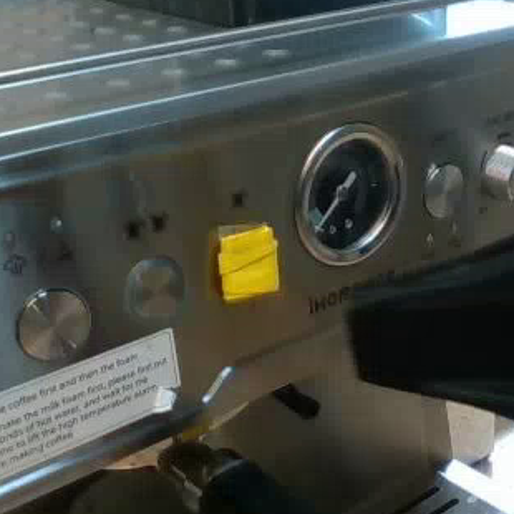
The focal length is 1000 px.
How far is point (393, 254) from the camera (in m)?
0.343
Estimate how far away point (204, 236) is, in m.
0.285
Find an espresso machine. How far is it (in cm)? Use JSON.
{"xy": [135, 206], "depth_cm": 26.6}
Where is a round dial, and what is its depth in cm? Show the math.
Location: (352, 189)
Endpoints: (342, 264), (359, 125)
Size in the image = √((359 − 342)² + (264 − 125)²) = 140 px
Real size ≈ 4.4 cm
Distance = focal length × real size ÷ size in the image = 1000 × 4.4 ÷ 140 = 31.4 cm
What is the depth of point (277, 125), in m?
0.292
